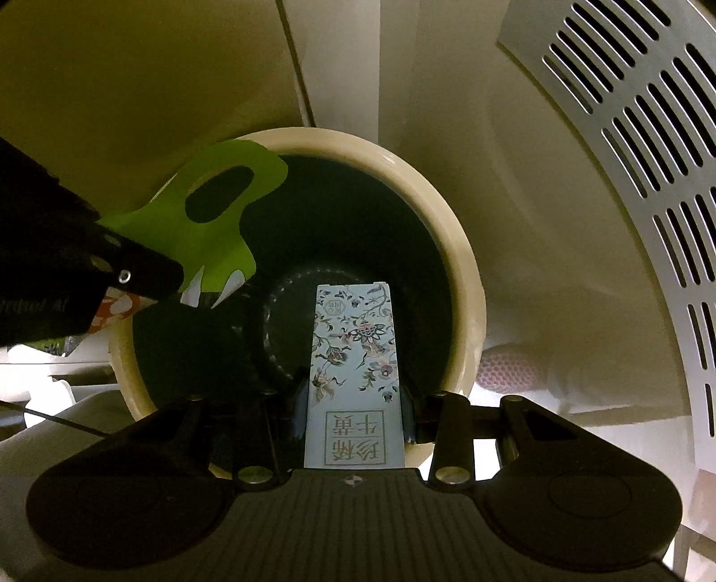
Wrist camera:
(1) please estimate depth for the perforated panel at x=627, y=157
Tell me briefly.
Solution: Maybe 86 millimeters.
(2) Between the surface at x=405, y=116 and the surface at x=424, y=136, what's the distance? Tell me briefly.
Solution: ~27 millimeters
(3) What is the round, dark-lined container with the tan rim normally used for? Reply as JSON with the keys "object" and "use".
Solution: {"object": "round bin", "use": "holding trash or other discarded items"}
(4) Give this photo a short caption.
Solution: Gripper holding a floral box over a bin
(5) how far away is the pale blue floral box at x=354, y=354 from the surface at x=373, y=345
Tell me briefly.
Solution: Straight line: 9 millimeters.
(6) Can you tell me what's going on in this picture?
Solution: A black gripper holds a pale floral box with Chinese characters on it above a round, dark-lined bin with a tan rim, with a slotted metal panel off to the right.
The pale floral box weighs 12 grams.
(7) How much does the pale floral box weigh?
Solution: The pale floral box weighs 12 grams.
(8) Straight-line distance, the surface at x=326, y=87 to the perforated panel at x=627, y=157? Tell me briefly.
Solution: Close to 212 millimeters.
